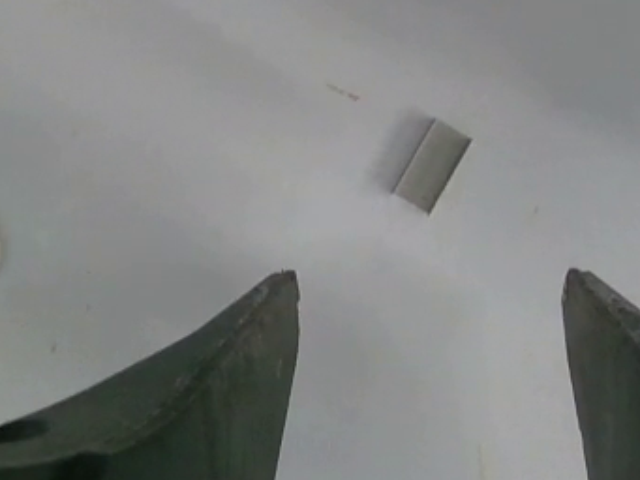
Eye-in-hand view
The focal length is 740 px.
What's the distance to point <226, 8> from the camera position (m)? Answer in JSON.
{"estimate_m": 0.214}
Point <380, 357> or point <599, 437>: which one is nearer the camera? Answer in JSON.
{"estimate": "point <599, 437>"}
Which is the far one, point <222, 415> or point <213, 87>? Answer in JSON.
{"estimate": "point <213, 87>"}
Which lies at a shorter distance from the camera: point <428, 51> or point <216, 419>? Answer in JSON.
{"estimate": "point <216, 419>"}
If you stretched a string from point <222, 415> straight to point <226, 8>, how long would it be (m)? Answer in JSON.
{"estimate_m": 0.147}
